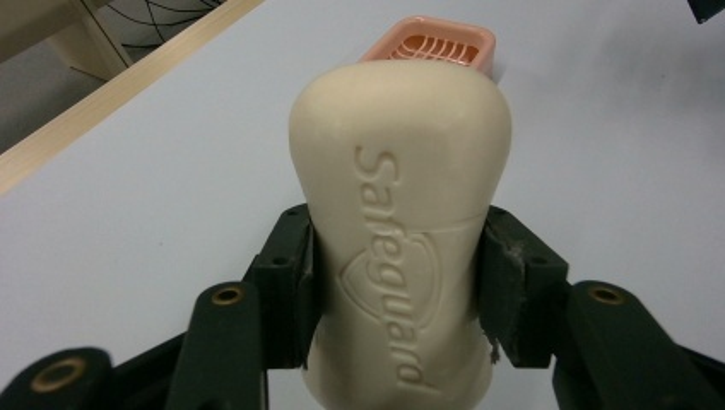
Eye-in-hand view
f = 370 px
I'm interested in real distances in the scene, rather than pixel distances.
How far does the point at 271,310 sit from the point at 681,195? Answer: ~10.5 inches
what depth is the point at 72,163 at Answer: ~11.8 inches
Camera distance of the point at 636,175? Answer: ~9.5 inches
How far does the point at 245,35 lie from the point of view of this shot? Answer: ~15.8 inches
distance camera the point at 409,303 Answer: ~3.3 inches
How far into the scene is the point at 681,195, counting from the camera? Answer: ~9.0 inches
Looking at this photo, what's the depth of the point at 271,310? Answer: ~2.9 inches
